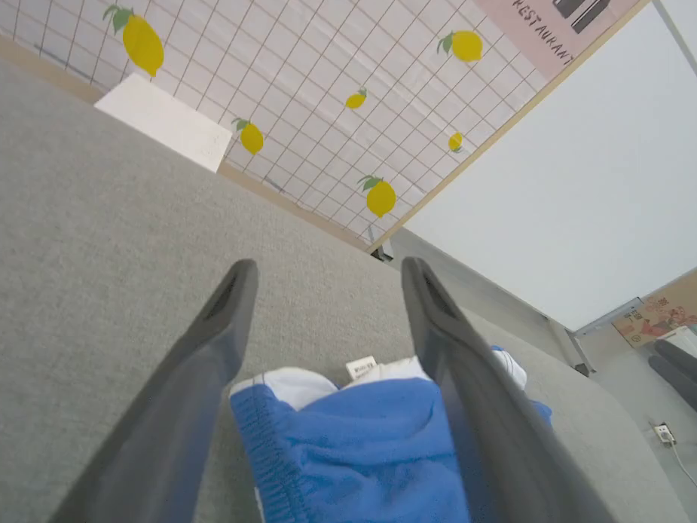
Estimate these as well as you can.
the garment near x=353, y=445 z distance from camera: 16.3cm
depth at the point at x=667, y=206: 121.6cm
the point at x=96, y=59/the point at x=683, y=475 closer to camera: the point at x=96, y=59
